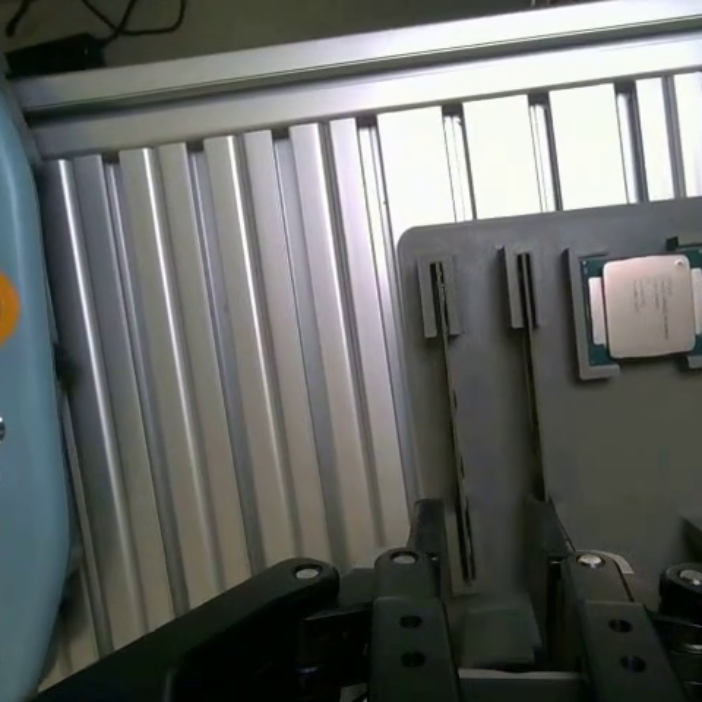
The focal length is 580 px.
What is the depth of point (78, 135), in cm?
26.9
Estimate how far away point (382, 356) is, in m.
0.271
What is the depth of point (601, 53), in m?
0.263
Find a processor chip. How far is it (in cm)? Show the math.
Location: (648, 288)
Edge pixels: (648, 256), (656, 355)
Size in the image = √((656 - 648)² + (355 - 256)²) = 99 px
Actual size ≈ 4.2 cm
Distance from the camera = focal length · actual size / size in the image = 580 · 4.2 / 99 = 24.6 cm
